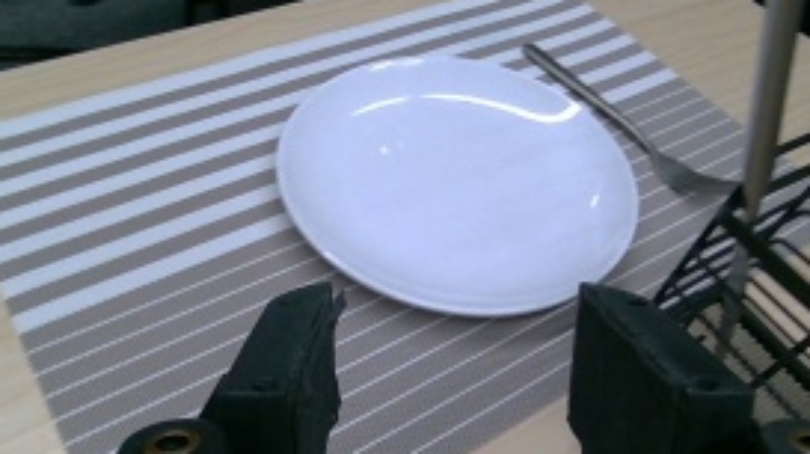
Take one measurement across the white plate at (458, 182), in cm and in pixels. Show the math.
True span ≈ 19.7 cm
Edge pixels: (280, 185), (633, 185)
Span in the image = 633 - 280 = 353 px
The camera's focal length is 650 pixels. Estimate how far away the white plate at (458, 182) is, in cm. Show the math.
Depth = focal length × true span / span in the image = 650 × 19.7 / 353 = 36.3 cm
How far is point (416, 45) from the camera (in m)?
0.45
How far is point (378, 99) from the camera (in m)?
0.40
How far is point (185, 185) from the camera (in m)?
0.35
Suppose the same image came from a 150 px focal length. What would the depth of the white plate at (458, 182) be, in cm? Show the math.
Depth = focal length × true span / span in the image = 150 × 19.7 / 353 = 8.4 cm
